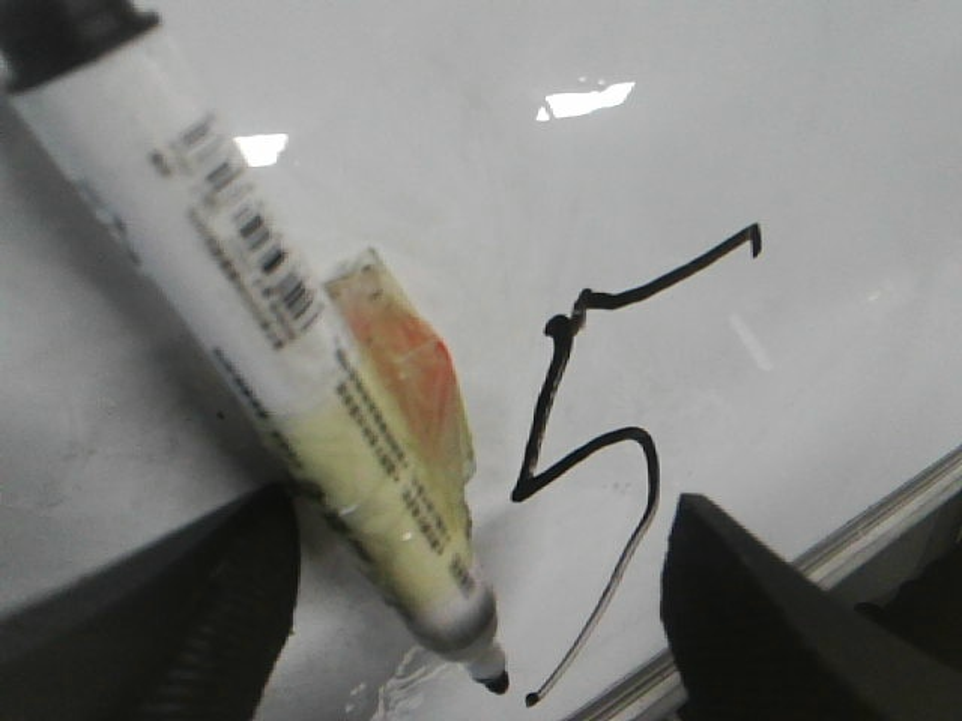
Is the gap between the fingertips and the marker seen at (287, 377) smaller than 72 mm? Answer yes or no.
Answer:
yes
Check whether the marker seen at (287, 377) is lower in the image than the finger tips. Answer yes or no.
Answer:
no
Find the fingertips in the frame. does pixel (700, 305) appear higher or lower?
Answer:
higher
